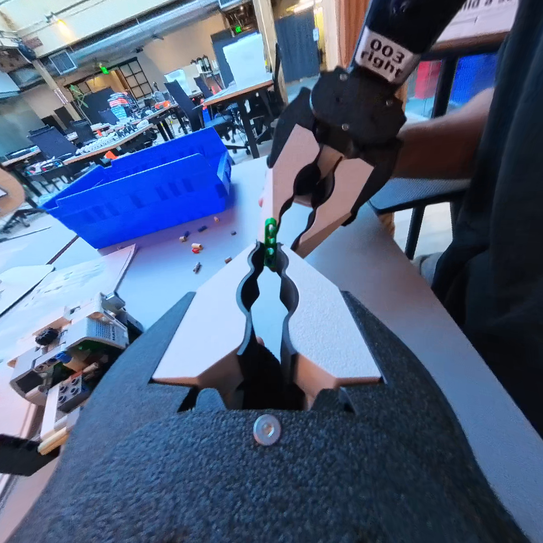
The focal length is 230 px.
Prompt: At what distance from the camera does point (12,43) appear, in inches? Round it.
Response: Approx. 194 inches

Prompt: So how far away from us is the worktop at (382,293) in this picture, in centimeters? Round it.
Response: Approx. 20 centimeters

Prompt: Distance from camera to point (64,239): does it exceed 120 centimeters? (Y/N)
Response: N

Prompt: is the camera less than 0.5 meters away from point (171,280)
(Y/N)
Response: Y

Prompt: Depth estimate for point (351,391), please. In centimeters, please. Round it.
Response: Approx. 6 centimeters

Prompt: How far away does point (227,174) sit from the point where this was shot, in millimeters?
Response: Approx. 424 millimeters

